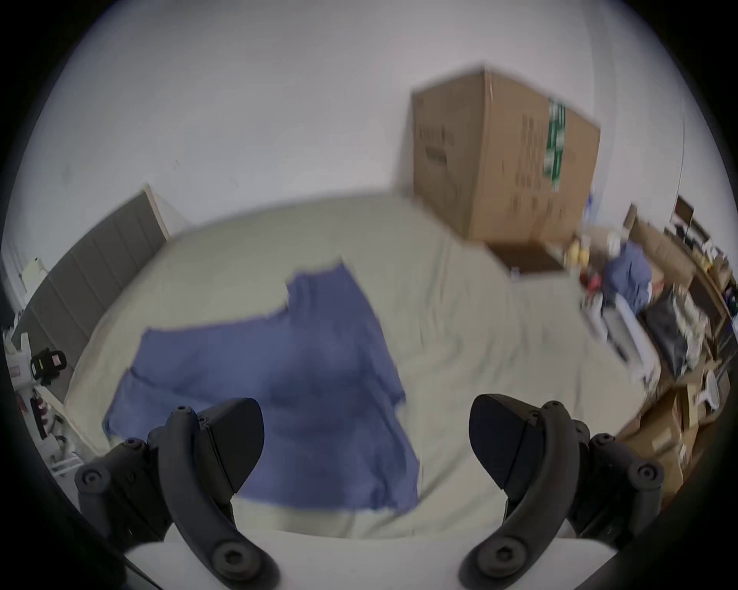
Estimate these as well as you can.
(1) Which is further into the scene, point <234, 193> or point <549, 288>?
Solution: Point <234, 193>.
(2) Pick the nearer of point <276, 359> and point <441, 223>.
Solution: Point <276, 359>.
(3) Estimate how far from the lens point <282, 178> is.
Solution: About 93.0 centimeters.
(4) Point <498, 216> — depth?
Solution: About 54.4 centimeters.
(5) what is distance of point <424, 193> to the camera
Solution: About 88.5 centimeters.
